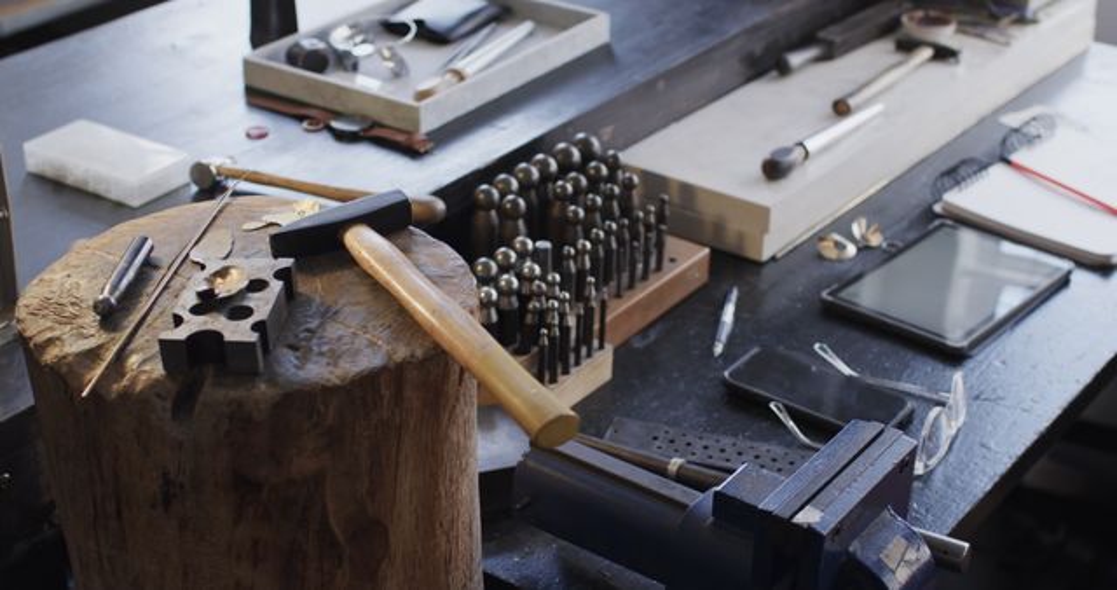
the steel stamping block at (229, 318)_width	7.8 cm
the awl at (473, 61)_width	1.9 cm
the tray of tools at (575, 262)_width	21.8 cm
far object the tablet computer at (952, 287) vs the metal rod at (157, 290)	the tablet computer
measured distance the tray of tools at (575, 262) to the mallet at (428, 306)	50.6 cm
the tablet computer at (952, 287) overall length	24.3 cm
